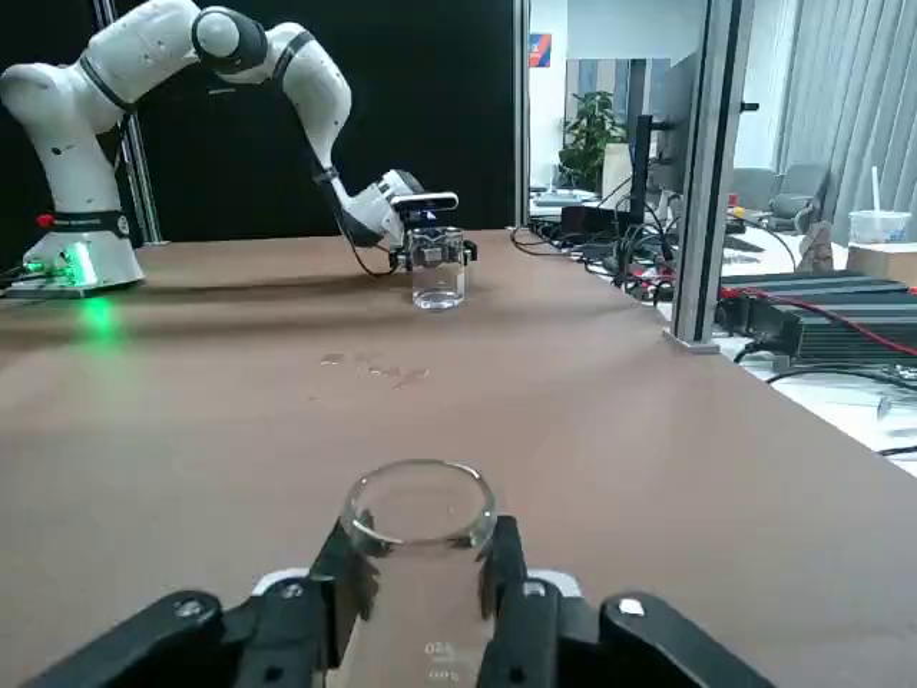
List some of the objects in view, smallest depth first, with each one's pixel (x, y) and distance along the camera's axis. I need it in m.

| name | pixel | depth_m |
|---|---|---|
| brown cardboard box | [894, 261] | 0.806 |
| black monitor | [642, 132] | 1.504 |

